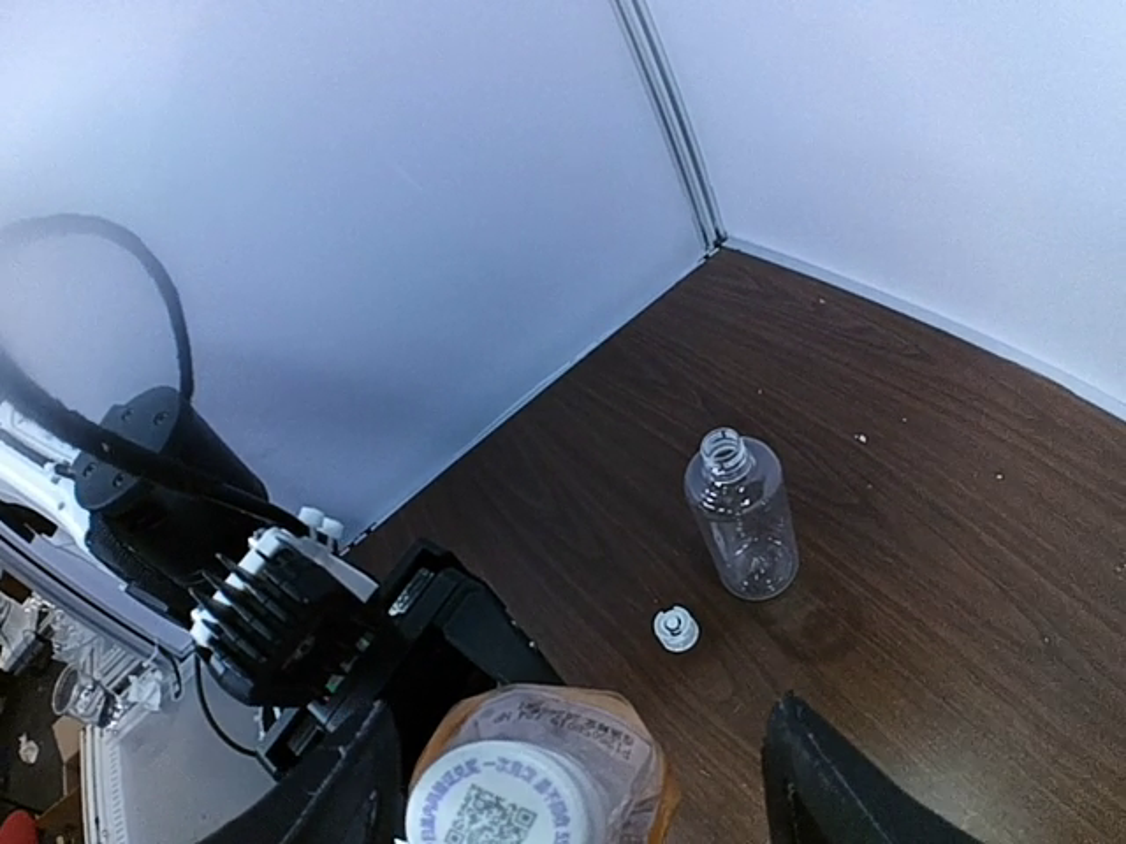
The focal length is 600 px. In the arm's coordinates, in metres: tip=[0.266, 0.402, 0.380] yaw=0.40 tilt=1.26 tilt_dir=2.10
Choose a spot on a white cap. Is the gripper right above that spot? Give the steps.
White cap: at (674, 625)
Spot straight below the gripper: (620, 762)
Offset right in the image ≈ -0.054 m (measured parallel to the ground, though from here the point appears right of the landing spot)
Offset up in the image ≈ 0.189 m
Image right, in the arm's axes = (cos(yaw), sin(yaw)) = (cos(0.40), sin(0.40)) = (0.921, 0.389)
Image up, in the arm's axes = (-sin(yaw), cos(yaw)) = (-0.389, 0.921)
Move = offset right × image right + offset up × image up = -0.054 × (0.921, 0.389) + 0.189 × (-0.389, 0.921) = (-0.123, 0.153) m
New position = tip + move = (0.266, 0.402) + (-0.123, 0.153) = (0.143, 0.555) m
Distance to move = √((-0.123)² + 0.153²) = 0.196 m
Lined up (within 0.02 m)? 0.196 ≥ 0.02, so no
